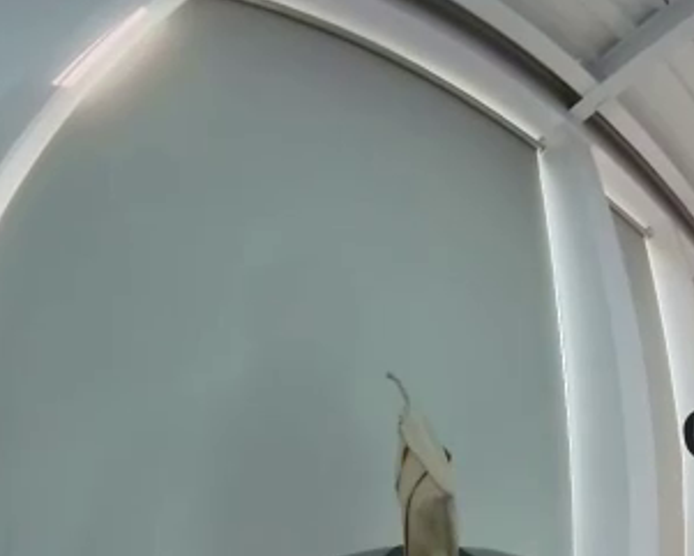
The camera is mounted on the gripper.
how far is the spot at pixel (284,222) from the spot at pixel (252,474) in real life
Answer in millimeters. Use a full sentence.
The Euclidean distance from the spot at pixel (252,474) to the spot at pixel (284,222) measures 548 mm.
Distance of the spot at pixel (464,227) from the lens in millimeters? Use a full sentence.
In camera coordinates, the spot at pixel (464,227) has a depth of 1082 mm.
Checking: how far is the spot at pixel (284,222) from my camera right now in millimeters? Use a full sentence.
Relative to the camera, the spot at pixel (284,222) sits at a depth of 846 mm.
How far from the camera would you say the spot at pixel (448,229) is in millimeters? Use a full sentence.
Seen from the camera, the spot at pixel (448,229) lies at a depth of 1045 mm.
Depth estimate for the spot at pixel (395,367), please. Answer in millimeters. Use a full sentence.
The picture puts the spot at pixel (395,367) at a depth of 768 mm.
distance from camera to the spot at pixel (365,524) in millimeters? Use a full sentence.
The estimated depth of the spot at pixel (365,524) from the camera is 575 mm.
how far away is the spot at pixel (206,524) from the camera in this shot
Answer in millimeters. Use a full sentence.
The spot at pixel (206,524) appears at a camera distance of 498 mm.
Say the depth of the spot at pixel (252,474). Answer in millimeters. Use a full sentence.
The camera sees the spot at pixel (252,474) at a depth of 566 mm.
